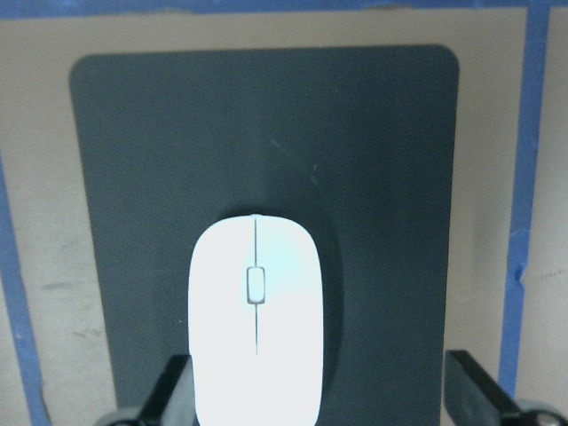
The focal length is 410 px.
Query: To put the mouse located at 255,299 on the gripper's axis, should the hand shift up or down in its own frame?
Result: up
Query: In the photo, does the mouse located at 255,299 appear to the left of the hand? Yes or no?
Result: yes
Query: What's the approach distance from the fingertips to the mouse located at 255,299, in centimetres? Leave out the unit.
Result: 1.4
